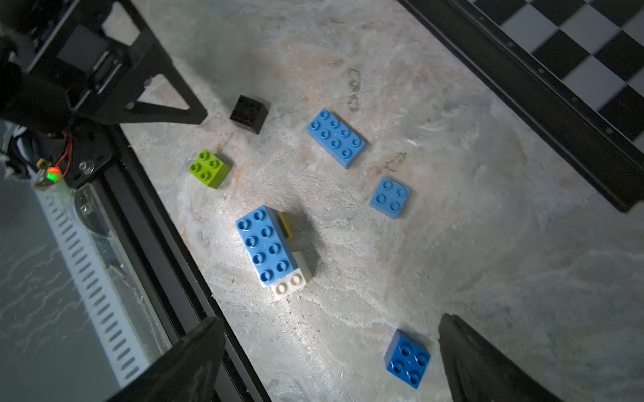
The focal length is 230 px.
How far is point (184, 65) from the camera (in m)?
0.296
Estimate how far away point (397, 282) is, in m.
0.241
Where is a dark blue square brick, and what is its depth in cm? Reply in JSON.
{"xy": [406, 356], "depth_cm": 21.5}
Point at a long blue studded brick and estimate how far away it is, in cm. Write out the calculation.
Position in the image: (332, 134)
Edges: (314, 118), (356, 156)
Size in the image = sqrt((356 - 314)**2 + (156 - 118)**2) = 57 px
Real size ~ 6.1 cm
Distance from the camera = focal length * real size / size in the image = 230 * 6.1 / 57 = 24.6 cm
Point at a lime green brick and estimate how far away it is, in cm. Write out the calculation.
Position in the image: (209, 169)
Edges: (201, 181), (217, 158)
Size in the image = sqrt((217 - 201)**2 + (181 - 158)**2) = 28 px
Real size ~ 3.1 cm
Distance from the camera = focal length * real size / size in the image = 230 * 3.1 / 28 = 25.5 cm
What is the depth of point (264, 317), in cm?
25.0
